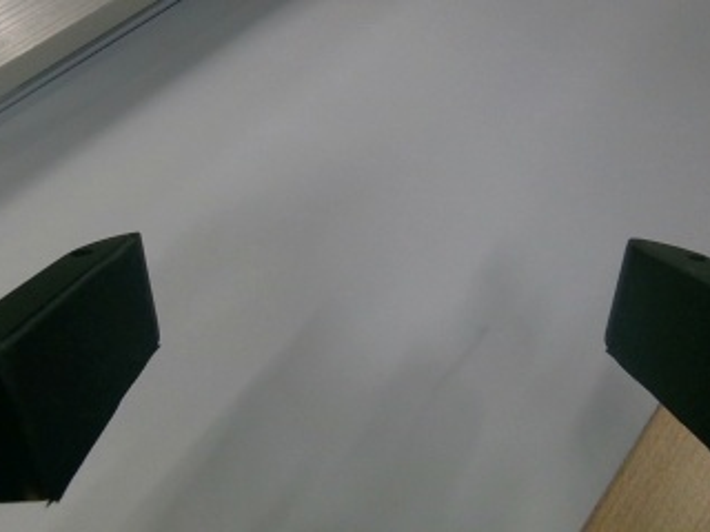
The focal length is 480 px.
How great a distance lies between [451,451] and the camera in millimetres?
121

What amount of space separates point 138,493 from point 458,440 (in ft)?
0.266

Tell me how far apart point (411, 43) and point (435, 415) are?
5.90 inches

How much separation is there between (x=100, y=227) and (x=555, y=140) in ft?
0.520

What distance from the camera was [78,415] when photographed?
72mm

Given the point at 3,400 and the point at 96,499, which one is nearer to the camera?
the point at 3,400

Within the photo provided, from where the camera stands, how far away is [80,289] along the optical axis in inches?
2.85

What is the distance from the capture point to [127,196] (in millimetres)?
164

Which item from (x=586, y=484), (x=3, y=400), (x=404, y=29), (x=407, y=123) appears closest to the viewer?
(x=3, y=400)

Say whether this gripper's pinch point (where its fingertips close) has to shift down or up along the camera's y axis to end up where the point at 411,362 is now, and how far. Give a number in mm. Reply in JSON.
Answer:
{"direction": "down", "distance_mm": 24}

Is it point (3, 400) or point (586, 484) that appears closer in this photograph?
point (3, 400)

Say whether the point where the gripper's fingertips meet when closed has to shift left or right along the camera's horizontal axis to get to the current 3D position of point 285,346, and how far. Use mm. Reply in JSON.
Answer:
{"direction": "left", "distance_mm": 28}

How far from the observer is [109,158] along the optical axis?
0.173 m

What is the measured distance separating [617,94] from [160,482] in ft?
0.652

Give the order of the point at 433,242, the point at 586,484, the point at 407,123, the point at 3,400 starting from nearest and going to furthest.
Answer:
1. the point at 3,400
2. the point at 586,484
3. the point at 433,242
4. the point at 407,123

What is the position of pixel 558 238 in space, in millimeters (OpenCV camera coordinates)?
(63, -9, 150)

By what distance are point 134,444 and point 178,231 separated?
0.216 ft

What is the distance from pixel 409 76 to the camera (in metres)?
0.188

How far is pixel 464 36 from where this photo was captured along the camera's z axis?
0.654 feet

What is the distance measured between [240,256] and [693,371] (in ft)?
0.389

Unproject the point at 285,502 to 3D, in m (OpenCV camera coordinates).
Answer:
(-0.017, 0.057, 0.116)

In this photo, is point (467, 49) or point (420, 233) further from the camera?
point (467, 49)

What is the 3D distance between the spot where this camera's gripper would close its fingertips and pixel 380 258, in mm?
37

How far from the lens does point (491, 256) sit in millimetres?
148

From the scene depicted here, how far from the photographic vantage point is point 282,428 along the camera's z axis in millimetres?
125

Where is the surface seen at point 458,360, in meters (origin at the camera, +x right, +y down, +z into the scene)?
(0.028, 0.026, 0.132)

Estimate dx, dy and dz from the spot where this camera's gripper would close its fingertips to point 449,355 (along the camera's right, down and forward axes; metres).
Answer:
(0.018, 0.023, 0.021)
